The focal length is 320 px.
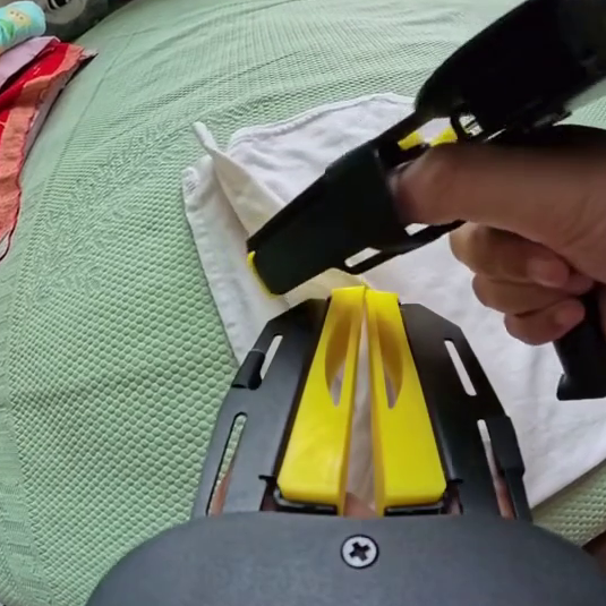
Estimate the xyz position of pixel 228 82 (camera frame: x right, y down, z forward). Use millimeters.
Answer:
(-104, -271, 341)

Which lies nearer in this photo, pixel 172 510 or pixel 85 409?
pixel 172 510

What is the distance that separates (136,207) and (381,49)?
1.185 feet

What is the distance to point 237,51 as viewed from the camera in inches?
15.10

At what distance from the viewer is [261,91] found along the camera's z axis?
0.32 m

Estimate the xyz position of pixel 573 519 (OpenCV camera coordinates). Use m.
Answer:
(0.184, 0.158, 0.138)

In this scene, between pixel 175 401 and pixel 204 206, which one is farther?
pixel 204 206

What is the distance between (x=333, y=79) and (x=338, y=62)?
0.156 feet

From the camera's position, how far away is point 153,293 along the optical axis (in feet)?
0.78

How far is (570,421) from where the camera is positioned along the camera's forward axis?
0.16 meters

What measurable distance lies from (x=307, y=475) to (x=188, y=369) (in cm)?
16.7

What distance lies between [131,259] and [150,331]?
0.07 meters

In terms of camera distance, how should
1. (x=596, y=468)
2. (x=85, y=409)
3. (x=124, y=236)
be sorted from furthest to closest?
(x=124, y=236)
(x=85, y=409)
(x=596, y=468)

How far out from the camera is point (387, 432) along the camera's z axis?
72 mm

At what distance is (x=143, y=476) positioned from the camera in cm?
19.5

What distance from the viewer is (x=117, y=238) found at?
10.50 inches

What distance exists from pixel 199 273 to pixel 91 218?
17.1 centimetres

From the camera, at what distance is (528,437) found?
16.1cm

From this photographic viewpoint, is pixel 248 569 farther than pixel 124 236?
No

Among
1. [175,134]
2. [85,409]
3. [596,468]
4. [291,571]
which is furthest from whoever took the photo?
[175,134]

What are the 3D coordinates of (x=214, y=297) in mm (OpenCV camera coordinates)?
(-63, -4, 224)

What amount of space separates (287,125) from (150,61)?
15.47 inches

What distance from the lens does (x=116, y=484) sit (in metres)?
0.20
